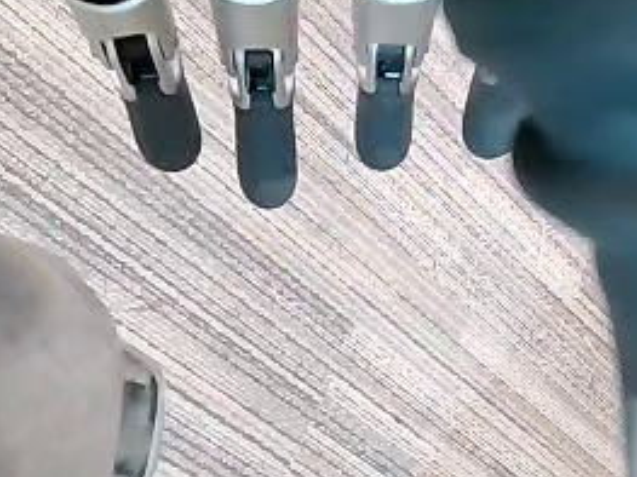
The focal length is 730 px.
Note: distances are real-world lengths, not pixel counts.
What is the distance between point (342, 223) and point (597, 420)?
0.31 meters

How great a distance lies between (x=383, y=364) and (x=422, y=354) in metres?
0.04

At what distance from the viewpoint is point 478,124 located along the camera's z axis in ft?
0.53

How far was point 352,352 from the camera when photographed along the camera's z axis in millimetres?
521

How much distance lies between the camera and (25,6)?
42.9cm

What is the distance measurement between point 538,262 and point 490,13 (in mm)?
615

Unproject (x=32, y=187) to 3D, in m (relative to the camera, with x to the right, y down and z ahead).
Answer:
(-0.162, -0.028, 0.412)

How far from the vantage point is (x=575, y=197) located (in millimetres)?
55

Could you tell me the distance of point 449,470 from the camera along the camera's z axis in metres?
0.55

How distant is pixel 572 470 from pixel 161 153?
0.56 metres

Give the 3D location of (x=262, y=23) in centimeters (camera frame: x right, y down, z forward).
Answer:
(-1.0, -3.9, 13.5)

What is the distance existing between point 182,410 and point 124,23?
34.4cm

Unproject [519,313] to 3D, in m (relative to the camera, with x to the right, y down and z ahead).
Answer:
(0.171, 0.064, 0.616)

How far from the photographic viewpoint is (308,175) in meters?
0.53

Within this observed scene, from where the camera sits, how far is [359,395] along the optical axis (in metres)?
0.52

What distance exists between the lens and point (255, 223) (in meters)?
0.50

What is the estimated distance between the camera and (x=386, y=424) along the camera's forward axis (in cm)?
52.3
